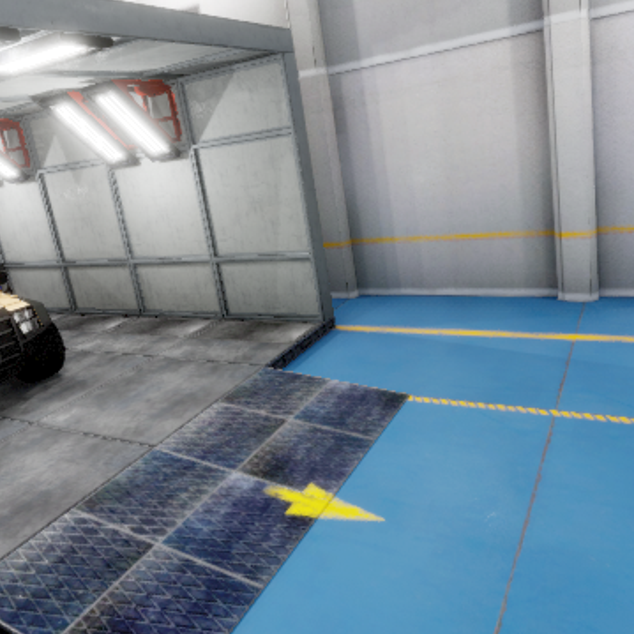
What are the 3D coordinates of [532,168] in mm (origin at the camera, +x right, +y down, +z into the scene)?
(3296, -2298, 8441)

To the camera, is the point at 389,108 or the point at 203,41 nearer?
the point at 203,41

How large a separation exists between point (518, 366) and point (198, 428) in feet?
12.4

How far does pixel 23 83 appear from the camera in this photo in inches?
291

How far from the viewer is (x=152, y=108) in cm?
911

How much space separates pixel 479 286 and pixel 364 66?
4175 mm

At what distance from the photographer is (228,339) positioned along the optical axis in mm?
8705

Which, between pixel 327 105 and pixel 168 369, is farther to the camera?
pixel 327 105

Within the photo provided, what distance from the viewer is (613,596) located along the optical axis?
143 inches

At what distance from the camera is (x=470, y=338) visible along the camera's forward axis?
25.8 ft

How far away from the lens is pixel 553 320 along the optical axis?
801 cm

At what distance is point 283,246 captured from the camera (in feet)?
28.8

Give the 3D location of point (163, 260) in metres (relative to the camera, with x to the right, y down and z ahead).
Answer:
(-2.74, -1.06, 10.09)

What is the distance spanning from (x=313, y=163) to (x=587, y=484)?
23.2 ft

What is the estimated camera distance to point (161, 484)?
209 inches

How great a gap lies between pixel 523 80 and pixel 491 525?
21.3ft

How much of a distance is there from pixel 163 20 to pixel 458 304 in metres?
6.06

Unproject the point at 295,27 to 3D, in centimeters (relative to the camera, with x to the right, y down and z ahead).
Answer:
(-36, -494, 921)

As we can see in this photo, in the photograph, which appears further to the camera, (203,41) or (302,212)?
(302,212)

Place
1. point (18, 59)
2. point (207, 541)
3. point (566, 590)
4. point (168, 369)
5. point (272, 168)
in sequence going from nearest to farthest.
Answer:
point (566, 590) < point (207, 541) < point (18, 59) < point (168, 369) < point (272, 168)

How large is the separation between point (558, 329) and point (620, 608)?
468 centimetres

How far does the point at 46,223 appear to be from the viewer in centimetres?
1141

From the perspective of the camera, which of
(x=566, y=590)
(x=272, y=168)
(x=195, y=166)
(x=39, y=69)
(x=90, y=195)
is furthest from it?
(x=90, y=195)
